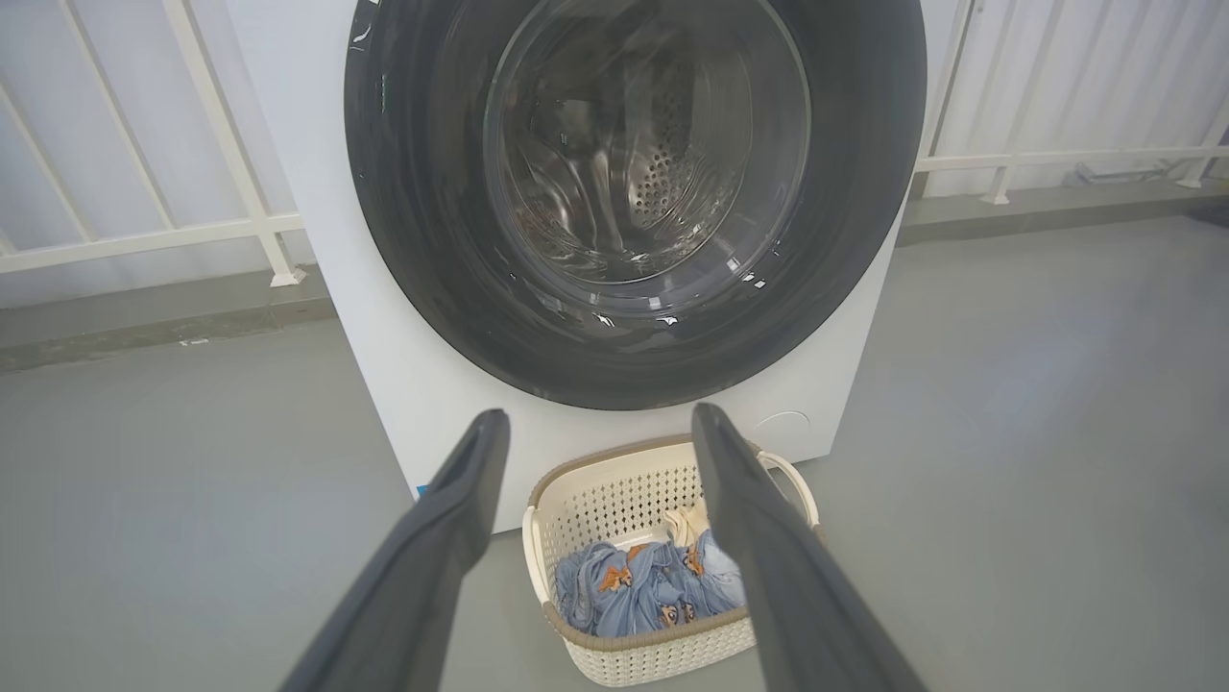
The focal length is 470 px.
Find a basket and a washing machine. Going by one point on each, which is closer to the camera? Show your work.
Basket: at (599, 501), depth ≈ 58.1 cm
Washing machine: at (599, 174), depth ≈ 45.1 cm
Comparison: 45.1 < 58.1
Closer to the camera: washing machine
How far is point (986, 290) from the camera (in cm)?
115.6
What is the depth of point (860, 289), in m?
0.543
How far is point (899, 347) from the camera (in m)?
0.964
